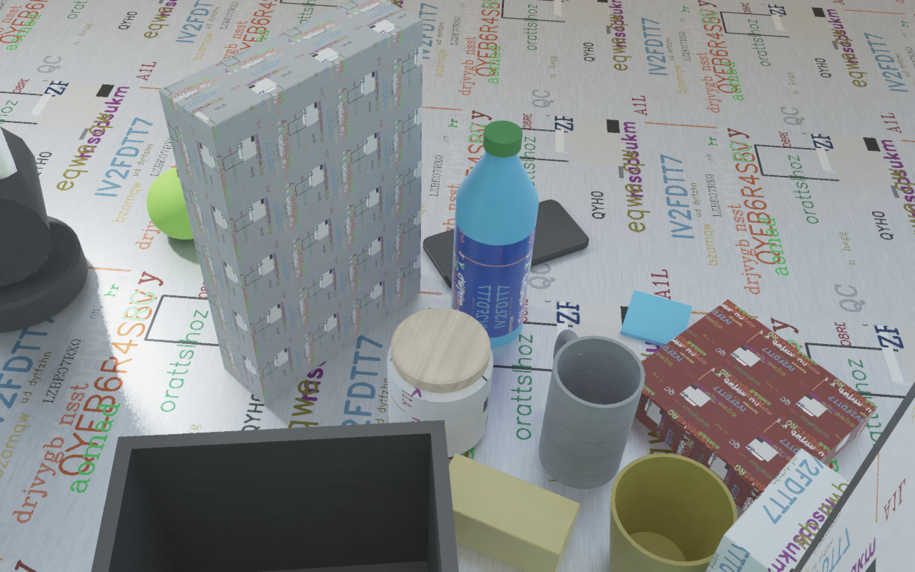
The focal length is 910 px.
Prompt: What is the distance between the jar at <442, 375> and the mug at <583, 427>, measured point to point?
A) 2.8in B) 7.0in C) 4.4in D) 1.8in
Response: C

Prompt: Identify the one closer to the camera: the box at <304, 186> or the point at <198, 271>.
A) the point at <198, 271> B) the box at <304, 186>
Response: B

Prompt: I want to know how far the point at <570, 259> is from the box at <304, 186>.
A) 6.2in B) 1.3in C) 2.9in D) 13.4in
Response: D

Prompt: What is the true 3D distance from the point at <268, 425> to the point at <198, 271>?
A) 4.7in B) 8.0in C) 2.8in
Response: B

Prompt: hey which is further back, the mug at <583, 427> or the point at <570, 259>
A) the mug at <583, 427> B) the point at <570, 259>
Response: B

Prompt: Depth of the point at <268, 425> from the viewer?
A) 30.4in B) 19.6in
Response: A

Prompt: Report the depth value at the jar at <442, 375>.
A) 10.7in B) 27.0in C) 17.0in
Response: B

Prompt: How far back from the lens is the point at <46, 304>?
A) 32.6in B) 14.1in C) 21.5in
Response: A

